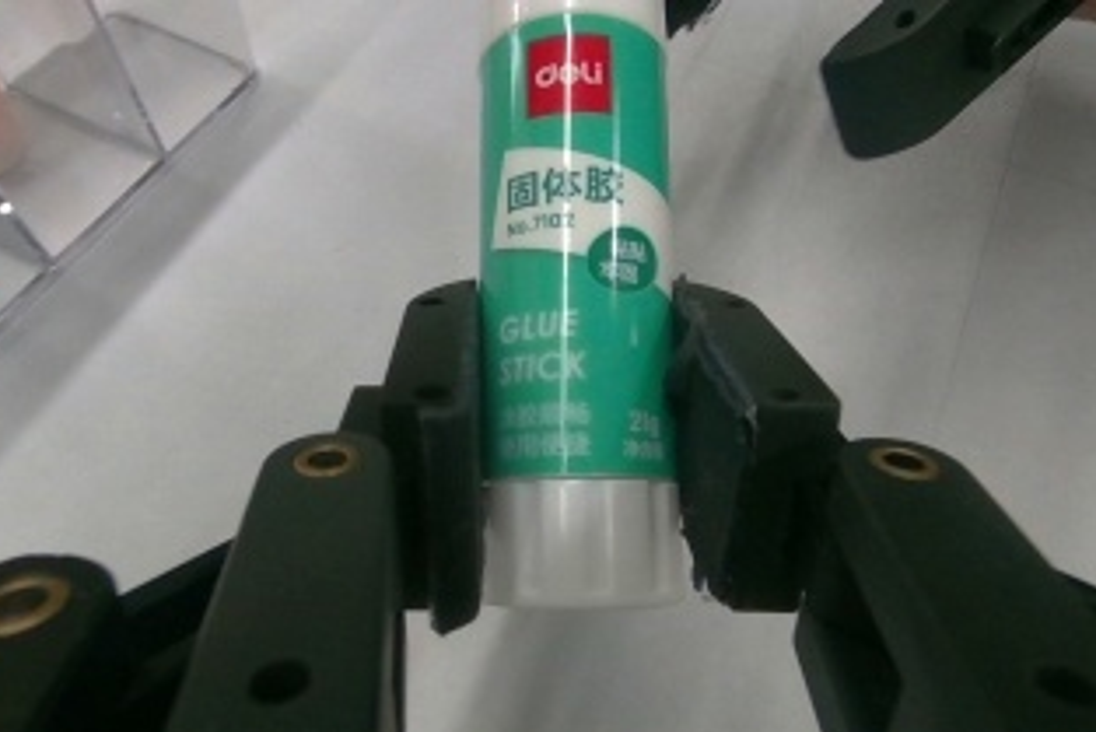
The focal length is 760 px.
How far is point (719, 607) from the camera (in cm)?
15.0
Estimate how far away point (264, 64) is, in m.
0.221
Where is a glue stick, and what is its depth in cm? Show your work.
Position in the image: (576, 176)
Edge pixels: (481, 305), (666, 300)
Apparent size = √((666 − 481)² + (305 − 300)²) = 185 px
Physical size ≈ 2.1 cm
Depth = focal length × physical size ÷ apparent size = 760 × 2.1 ÷ 185 = 8.6 cm
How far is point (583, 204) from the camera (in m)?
0.082
